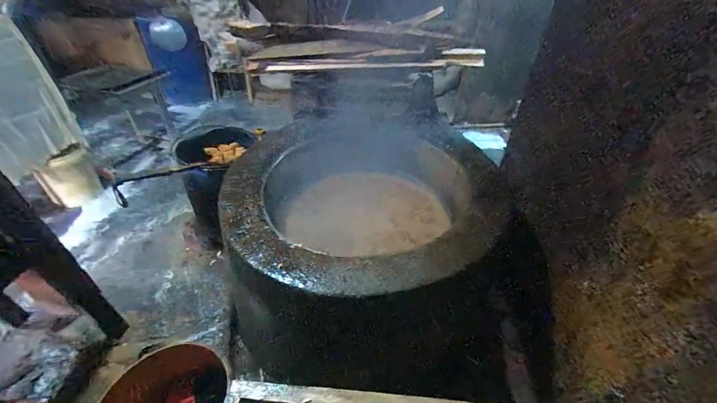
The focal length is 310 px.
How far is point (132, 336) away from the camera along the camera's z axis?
141.3 cm

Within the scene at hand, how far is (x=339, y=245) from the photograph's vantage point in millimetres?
1376

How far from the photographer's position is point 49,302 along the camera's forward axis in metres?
1.559

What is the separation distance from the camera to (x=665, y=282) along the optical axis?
70.8cm

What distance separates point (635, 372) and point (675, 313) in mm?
156

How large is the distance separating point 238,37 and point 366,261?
1653mm

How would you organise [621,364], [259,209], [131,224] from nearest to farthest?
[621,364]
[259,209]
[131,224]

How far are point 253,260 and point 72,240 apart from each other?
1.899 metres

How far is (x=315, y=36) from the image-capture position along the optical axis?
1660mm

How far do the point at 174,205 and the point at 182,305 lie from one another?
2.919ft

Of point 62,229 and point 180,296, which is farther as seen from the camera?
point 62,229

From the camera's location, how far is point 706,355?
2.029 feet

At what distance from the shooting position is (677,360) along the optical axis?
65.0 cm

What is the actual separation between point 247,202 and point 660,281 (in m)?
1.158

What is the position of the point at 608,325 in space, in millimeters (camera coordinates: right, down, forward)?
(594, 294, 749)

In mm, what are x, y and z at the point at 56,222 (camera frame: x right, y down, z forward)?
(-1999, 138, 2081)

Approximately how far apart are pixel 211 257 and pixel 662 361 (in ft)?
5.770

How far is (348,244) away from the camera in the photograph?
1.378m

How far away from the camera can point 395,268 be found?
0.879 metres

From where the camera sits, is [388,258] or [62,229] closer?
[388,258]

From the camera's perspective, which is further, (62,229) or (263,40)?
(62,229)

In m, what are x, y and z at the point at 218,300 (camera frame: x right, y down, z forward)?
(-0.662, 0.465, 1.483)

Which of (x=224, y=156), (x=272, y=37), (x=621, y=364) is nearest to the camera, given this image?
(x=621, y=364)
